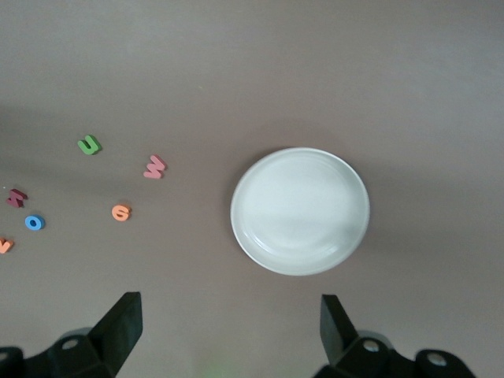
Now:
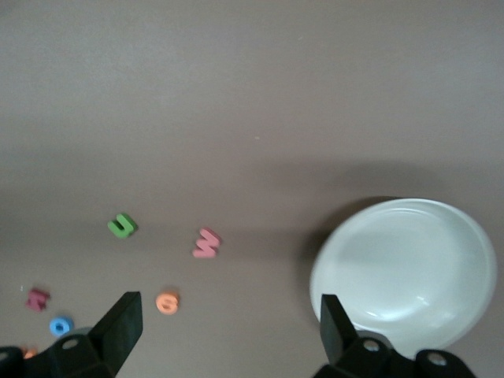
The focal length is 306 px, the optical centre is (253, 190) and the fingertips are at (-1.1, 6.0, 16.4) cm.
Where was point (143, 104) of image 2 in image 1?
[113, 48]
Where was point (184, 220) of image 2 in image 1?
[139, 146]
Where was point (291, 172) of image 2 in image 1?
[225, 117]
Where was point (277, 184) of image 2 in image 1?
[213, 126]
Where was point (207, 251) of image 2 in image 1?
[155, 173]
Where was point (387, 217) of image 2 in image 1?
[294, 161]
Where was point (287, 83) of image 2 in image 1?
[227, 46]
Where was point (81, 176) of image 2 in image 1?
[59, 100]
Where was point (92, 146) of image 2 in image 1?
[70, 77]
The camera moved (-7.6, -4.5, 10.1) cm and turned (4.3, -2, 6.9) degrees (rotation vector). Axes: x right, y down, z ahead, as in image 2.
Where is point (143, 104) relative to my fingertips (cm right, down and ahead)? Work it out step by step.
Match in image 1: (113, 48)
Lens distortion: small, but the parallax is too slight for a reliable depth
Depth: about 31.7 cm
Right of the camera = (x - centre x) * depth / focal length = (143 - 253) * 31.7 / 306 = -11.4 cm
Down from the camera = (y - centre y) * depth / focal length = (104 - 190) * 31.7 / 306 = -8.9 cm
Offset = (right, down, depth) - fingertips = (-11.4, -8.9, 31.7) - (-1.1, 6.0, 16.4) = (-10.3, -14.9, 15.3) cm
Between the fingers? no
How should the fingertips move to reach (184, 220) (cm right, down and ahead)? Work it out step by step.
Match in image 1: (139, 146)
Lens distortion: small
Without the rotation = (139, 146) rotated by (-4.3, 2, -6.9) degrees = (149, 183)
Shift in y = 183 - 220 = -37 px
Pixels from centre = 183 - 190 = -7 px
Depth = (focal length * move down - pixels from centre * move ahead) / shift = (306 * (-4.5) - (-7) * 10.1) / (-37) = (-1377 - (-70.7)) / (-37) = -1306.3 / (-37) = 35.3 cm
Right of the camera = (x - centre x) * depth / focal length = (184 - 253) * 35.3 / 306 = -8.0 cm
Down from the camera = (y - centre y) * depth / focal length = (220 - 190) * 35.3 / 306 = 3.5 cm
Offset = (right, down, depth) - fingertips = (-8.0, 3.5, 35.3) - (-1.1, 6.0, 16.4) = (-6.9, -2.5, 18.9) cm
Between the fingers? no
